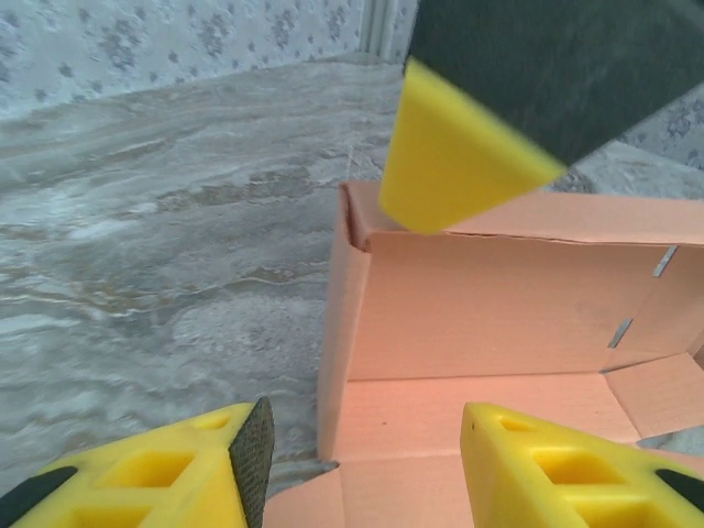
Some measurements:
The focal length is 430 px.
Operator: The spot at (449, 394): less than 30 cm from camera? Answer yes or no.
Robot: Yes.
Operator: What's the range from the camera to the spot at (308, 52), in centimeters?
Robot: Around 65.3 cm.
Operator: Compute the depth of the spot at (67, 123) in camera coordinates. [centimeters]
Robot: Around 36.2 cm.
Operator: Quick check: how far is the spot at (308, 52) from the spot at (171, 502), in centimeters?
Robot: Around 69.7 cm.
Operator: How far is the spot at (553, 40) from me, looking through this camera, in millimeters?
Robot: Around 69 mm.
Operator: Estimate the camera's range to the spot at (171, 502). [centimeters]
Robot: Around 5.5 cm.
